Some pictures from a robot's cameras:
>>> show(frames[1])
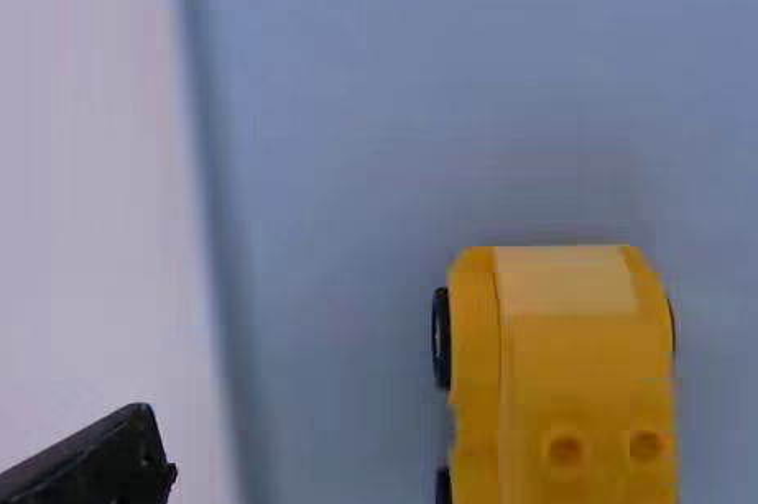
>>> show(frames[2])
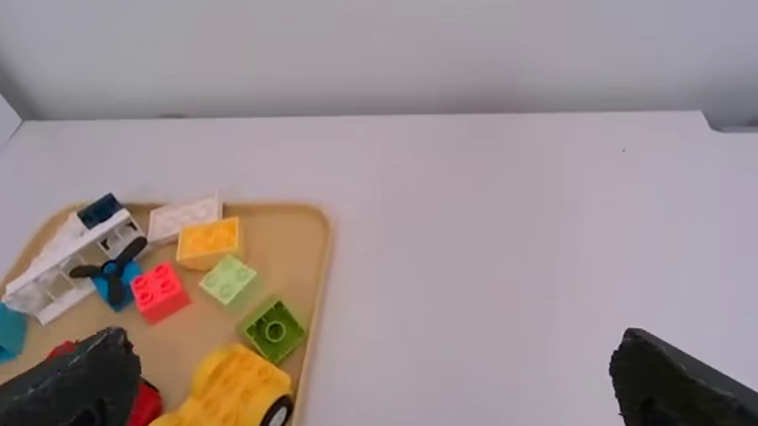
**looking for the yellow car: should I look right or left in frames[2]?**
left

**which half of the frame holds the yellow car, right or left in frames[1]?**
right

